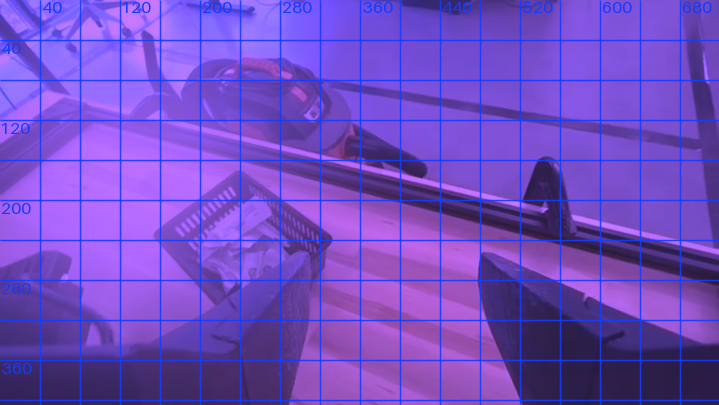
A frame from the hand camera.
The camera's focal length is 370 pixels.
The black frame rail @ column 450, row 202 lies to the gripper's right.
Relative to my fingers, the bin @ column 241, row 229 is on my left.
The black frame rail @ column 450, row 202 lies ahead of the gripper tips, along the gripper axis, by 11 inches.
